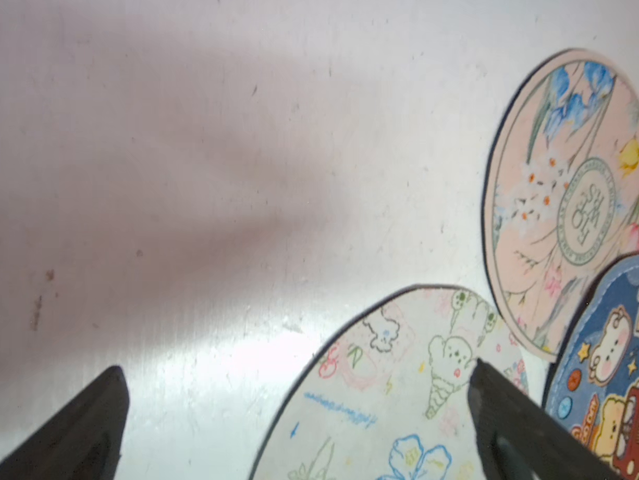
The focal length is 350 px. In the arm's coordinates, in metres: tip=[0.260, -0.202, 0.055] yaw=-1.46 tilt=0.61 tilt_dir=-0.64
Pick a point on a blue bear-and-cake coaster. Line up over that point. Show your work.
Blue bear-and-cake coaster: at (613, 396)
Going straight down, the gripper lands at: (245, 325)
Offset right in the image ≈ 0.262 m
Offset up in the image ≈ -0.093 m
Image right, in the arm's axes = (cos(yaw), sin(yaw)) = (cos(-1.46), sin(-1.46)) = (0.111, -0.994)
Image up, in the arm's axes = (-sin(yaw), cos(yaw)) = (0.994, 0.111)
Move = offset right * image right + offset up * image up = 0.262 * (0.111, -0.994) + (-0.093) * (0.994, 0.111) = (-0.063, -0.271) m
Target = tip + move = (0.260, -0.202) + (-0.063, -0.271) = (0.197, -0.473) m
Distance to move = sqrt((-0.063)^2 + (-0.271)^2) = 0.278 m
Lined up already (within 0.02 m)? 0.278 >= 0.02, so no
